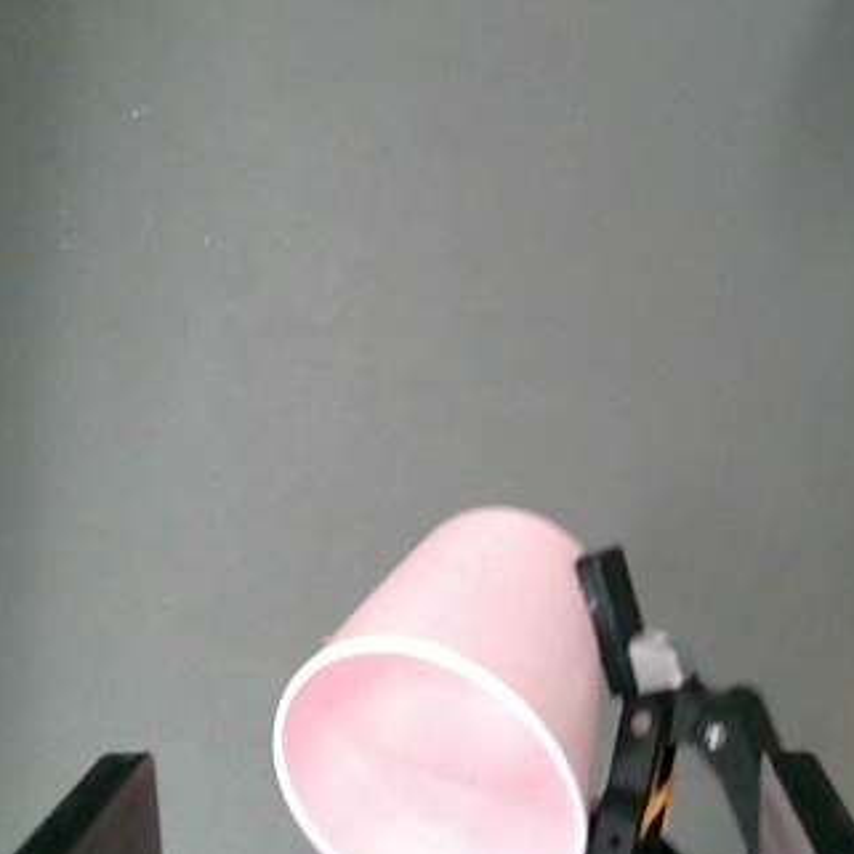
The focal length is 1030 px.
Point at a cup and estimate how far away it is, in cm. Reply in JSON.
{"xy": [453, 716], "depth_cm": 26.8}
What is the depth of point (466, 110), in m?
0.58
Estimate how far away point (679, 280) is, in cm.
61.3
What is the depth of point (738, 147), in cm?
57.5
